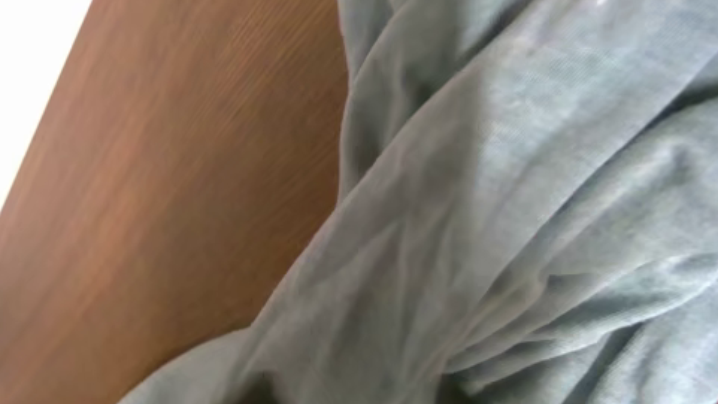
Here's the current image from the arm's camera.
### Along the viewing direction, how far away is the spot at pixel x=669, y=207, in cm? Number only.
9.7

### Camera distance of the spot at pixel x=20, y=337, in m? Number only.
0.399

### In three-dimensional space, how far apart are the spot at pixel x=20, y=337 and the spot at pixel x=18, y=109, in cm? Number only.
19.6

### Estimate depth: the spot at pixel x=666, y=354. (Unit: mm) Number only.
102

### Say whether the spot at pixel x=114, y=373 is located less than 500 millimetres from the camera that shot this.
yes

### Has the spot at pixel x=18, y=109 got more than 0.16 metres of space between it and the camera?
yes

